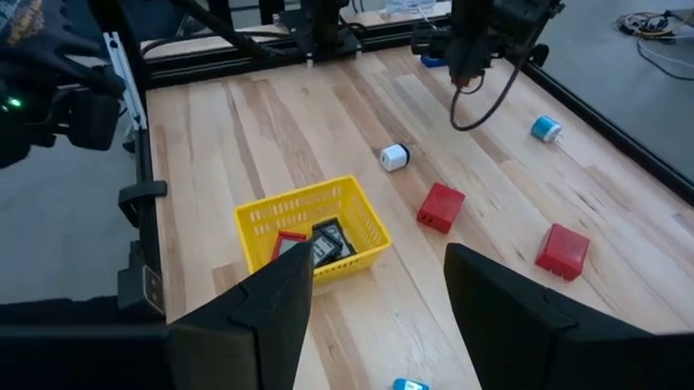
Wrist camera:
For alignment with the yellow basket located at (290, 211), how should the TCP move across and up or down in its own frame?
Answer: Shift 0.084 metres to the left and 0.115 metres down.
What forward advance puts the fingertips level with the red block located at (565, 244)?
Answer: Close to 0.286 metres.
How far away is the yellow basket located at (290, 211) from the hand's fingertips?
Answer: Something like 0.341 metres.
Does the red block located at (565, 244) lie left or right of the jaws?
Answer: Right.
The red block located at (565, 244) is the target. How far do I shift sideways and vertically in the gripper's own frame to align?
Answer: The in-plane displacement from the gripper axis to the red block located at (565, 244) amounts to 0.256 metres to the right and 0.149 metres down.
